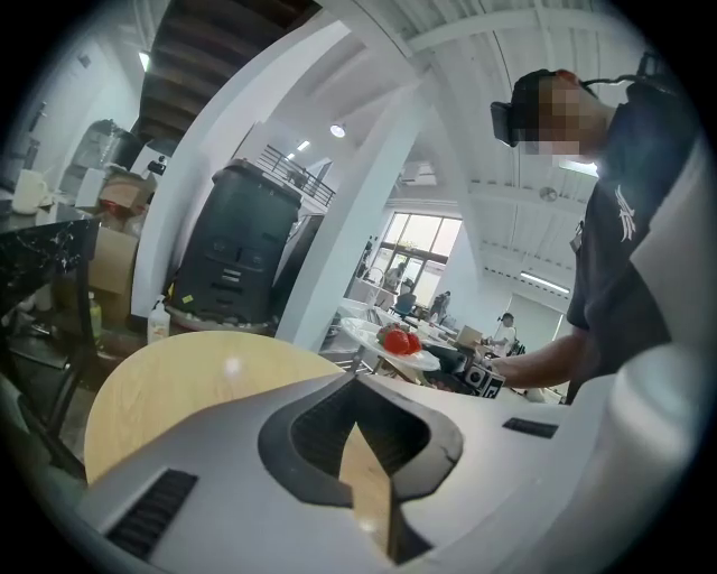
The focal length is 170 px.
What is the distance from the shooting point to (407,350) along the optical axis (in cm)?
21.1

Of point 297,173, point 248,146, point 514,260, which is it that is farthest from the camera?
point 297,173

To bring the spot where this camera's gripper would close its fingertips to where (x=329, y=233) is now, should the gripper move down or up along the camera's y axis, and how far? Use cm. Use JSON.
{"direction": "up", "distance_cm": 34.2}

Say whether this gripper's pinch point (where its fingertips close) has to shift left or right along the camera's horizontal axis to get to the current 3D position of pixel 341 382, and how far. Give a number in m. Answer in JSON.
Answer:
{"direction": "left", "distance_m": 0.019}

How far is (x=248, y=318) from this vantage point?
0.971m

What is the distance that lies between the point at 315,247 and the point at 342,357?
3.261 feet

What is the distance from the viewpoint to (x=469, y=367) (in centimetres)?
25.5

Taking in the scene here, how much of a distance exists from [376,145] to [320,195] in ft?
19.092

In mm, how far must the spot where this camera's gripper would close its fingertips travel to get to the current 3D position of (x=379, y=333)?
114

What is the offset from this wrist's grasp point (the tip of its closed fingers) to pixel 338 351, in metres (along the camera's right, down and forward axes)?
(-0.202, 0.530, 1.372)

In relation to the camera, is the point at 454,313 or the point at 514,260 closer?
the point at 514,260

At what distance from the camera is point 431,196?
5.024 meters

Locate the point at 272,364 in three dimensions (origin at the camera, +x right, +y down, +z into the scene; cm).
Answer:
(-21.8, 19.3, 37.4)

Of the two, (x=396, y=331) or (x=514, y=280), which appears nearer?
(x=396, y=331)

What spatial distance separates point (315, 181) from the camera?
5.516 m

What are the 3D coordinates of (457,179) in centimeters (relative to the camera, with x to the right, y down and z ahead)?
(122.7, -136.1, 174.3)

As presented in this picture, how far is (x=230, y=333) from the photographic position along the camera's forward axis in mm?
393

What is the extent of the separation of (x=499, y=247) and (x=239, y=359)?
446.6 centimetres

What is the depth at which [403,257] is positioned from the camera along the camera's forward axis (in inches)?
220.97

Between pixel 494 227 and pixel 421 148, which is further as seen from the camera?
pixel 421 148

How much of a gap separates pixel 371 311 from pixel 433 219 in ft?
17.200

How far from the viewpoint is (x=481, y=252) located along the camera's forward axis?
3.446 metres

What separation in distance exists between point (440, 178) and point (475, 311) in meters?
4.171

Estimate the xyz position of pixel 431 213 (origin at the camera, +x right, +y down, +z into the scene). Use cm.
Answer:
(245.2, -254.3, 525.7)

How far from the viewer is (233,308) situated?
0.880 metres

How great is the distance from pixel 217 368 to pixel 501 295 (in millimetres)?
5774

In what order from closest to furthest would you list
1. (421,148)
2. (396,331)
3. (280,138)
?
(396,331) → (421,148) → (280,138)
